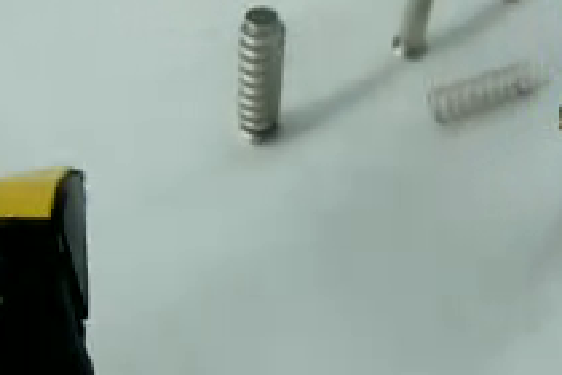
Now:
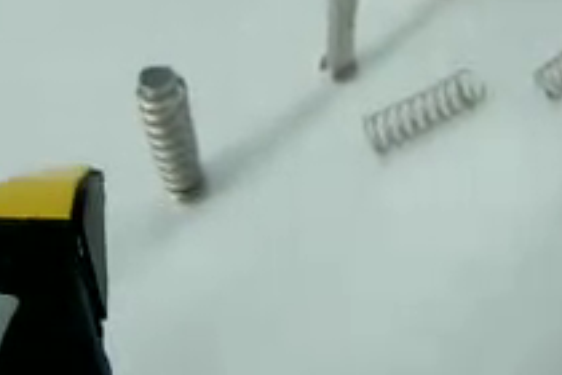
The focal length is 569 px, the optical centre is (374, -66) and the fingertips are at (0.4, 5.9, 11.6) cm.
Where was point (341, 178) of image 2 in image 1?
[402, 143]
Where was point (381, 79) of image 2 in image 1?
[448, 60]
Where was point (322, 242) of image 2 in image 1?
[380, 193]
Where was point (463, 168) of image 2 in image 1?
[514, 150]
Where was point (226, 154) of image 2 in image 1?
[299, 107]
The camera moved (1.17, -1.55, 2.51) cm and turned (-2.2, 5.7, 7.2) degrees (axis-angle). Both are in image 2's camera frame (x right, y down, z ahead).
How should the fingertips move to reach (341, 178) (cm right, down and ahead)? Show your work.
Same point in image 1: (402, 143)
Lens distortion: too large to triangulate
Depth by eye ≈ 19.2 cm
Right of the camera ≈ -1.2 cm
Down from the camera ≈ 8.8 cm
From the fingertips = (right, down, depth) - fingertips = (-1.2, 8.8, 19.2) - (0.4, 5.9, 11.6) = (-1.6, 2.9, 7.6) cm
Between the fingers? no
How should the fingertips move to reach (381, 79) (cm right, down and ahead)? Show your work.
Same point in image 1: (448, 60)
Lens distortion: small
Without the rotation = (448, 60) rotated by (2.2, -5.7, -7.2) degrees = (404, 30)
Parallax in y = 30 - 79 = -49 px
Pixels from centre = 30 - (-66) = 96 px
Depth = (focal length * move down - pixels from centre * move ahead) / parallax = (569 * (-1.55) - 96 * 2.51) / (-49) = (-881.95 - 240.96) / (-49) = -1122.91 / (-49) = 22.9 cm
Right of the camera ≈ 0.3 cm
Down from the camera ≈ 6.0 cm
From the fingertips = (right, down, depth) - fingertips = (0.3, 6.0, 22.9) - (0.4, 5.9, 11.6) = (-0.1, 0.1, 11.3) cm
Between the fingers? no
